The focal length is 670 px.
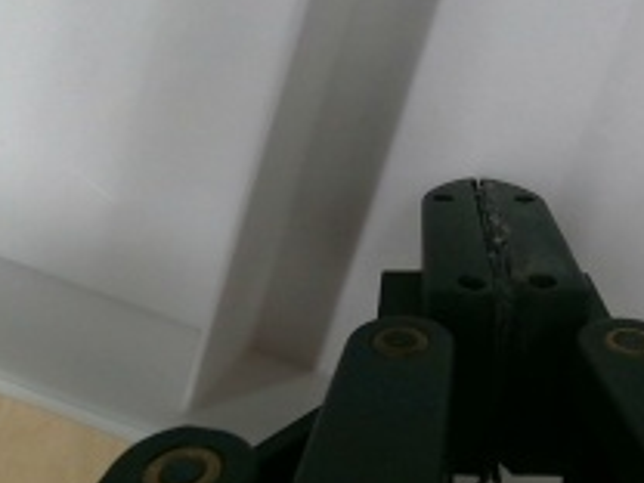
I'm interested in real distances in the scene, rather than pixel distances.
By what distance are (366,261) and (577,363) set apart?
0.307 feet

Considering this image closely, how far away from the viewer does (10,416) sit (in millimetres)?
263

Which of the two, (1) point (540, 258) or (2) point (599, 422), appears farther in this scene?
(1) point (540, 258)

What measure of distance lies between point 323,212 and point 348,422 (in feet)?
0.339

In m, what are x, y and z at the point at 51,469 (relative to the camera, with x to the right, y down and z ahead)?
(-0.097, 0.082, 0.265)

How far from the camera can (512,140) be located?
0.508 ft

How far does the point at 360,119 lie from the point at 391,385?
102 mm

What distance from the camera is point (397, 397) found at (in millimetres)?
66

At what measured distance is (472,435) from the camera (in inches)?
3.32

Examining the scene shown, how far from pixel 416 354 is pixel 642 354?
0.080 ft

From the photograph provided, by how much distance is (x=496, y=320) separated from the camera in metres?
0.081

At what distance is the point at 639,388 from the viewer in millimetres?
64

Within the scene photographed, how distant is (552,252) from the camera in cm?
9.0

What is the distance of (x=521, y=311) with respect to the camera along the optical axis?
0.264ft

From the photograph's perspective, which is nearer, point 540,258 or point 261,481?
point 261,481

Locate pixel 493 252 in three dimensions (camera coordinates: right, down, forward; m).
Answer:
(0.024, 0.002, 0.092)

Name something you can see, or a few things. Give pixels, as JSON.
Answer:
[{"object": "white tray", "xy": [153, 113]}]
